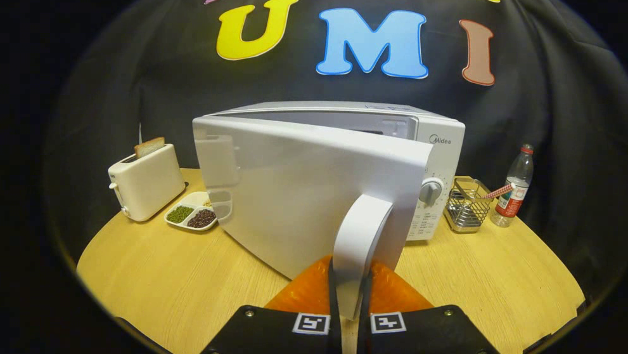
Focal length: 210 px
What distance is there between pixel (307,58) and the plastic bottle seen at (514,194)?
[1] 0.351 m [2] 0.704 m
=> [2] 0.704 m
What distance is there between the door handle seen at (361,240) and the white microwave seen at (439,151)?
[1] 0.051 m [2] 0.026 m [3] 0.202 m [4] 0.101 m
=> [3] 0.202 m
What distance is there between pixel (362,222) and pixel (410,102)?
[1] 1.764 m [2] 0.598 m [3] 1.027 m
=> [2] 0.598 m
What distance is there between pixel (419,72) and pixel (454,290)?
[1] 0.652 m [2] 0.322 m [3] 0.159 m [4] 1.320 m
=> [1] 0.652 m
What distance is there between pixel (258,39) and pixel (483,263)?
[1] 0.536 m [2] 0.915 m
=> [2] 0.915 m
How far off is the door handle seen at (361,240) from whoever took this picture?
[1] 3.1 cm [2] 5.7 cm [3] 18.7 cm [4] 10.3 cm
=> [4] 10.3 cm
